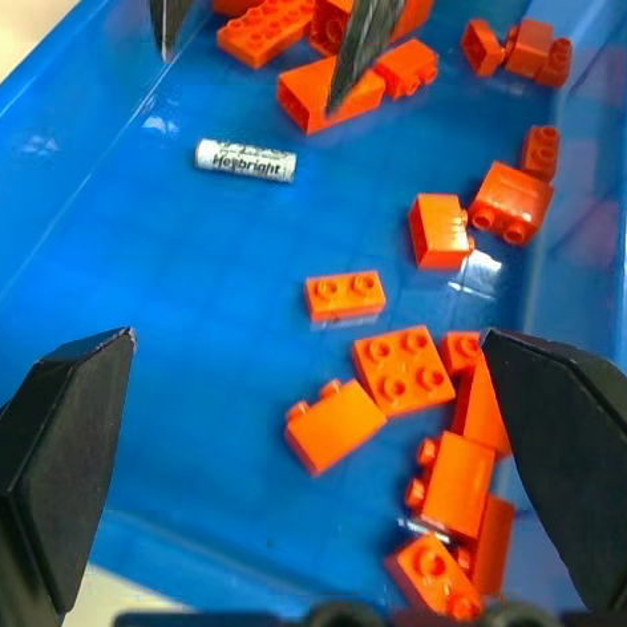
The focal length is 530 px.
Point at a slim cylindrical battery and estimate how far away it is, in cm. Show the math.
Position in the image: (246, 160)
Edge pixels: (194, 152), (295, 168)
Size in pixels = √((295 - 194)² + (168 - 152)²) = 102 px
Actual size ≈ 4.4 cm
Distance = focal length · actual size / size in pixels = 530 · 4.4 / 102 = 22.9 cm
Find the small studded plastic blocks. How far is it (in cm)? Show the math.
Position in the image: (401, 371)
Edge pixels: (392, 332), (413, 412)
Size in pixels = √((413 - 392)² + (412 - 332)²) = 83 px
Actual size ≈ 2.8 cm
Distance = focal length · actual size / size in pixels = 530 · 2.8 / 83 = 17.9 cm
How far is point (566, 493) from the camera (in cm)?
7.6
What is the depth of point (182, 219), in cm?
22.1
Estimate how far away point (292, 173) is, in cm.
22.7
